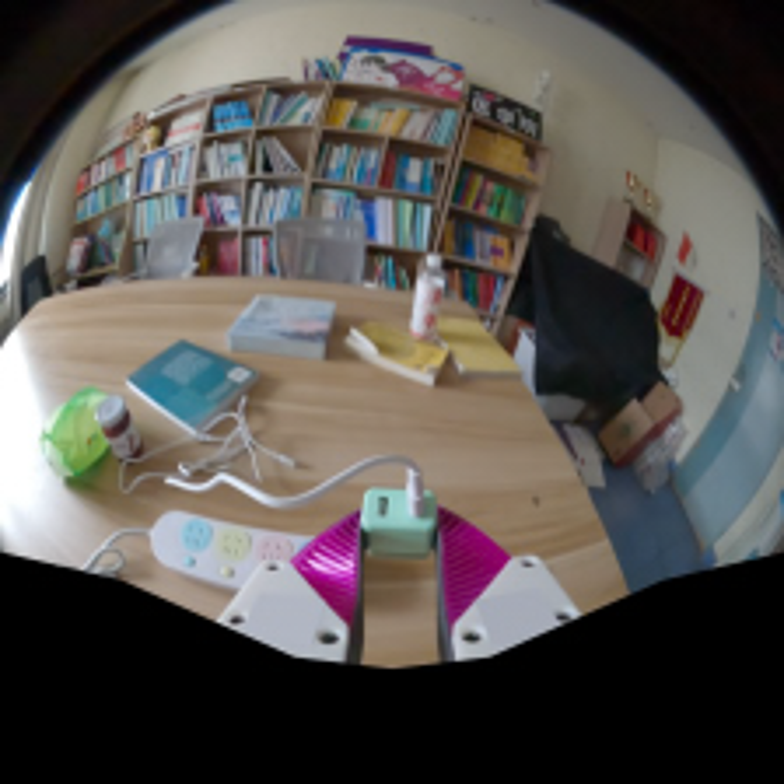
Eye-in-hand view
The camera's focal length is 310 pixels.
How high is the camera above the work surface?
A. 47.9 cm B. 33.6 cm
B.
